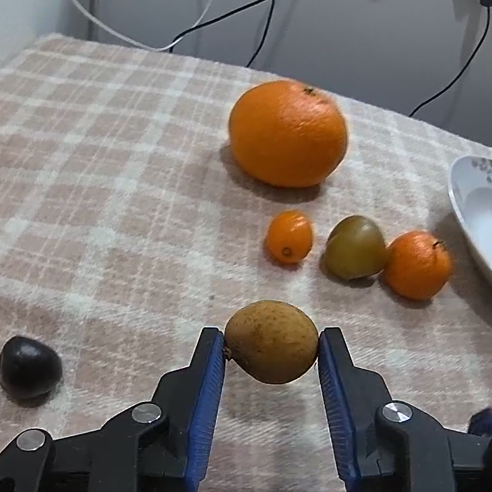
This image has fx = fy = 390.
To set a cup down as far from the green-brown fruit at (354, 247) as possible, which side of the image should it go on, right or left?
Left

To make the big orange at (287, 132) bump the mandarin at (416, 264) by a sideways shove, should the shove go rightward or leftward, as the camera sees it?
Rightward

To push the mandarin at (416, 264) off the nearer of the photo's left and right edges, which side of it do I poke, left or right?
Left

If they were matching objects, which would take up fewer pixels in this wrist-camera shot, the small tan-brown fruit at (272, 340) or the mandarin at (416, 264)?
The mandarin

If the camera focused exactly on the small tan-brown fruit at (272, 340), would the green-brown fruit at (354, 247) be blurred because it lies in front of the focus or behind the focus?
Behind the focus

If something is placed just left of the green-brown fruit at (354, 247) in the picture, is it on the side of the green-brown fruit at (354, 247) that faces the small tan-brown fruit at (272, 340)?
Yes

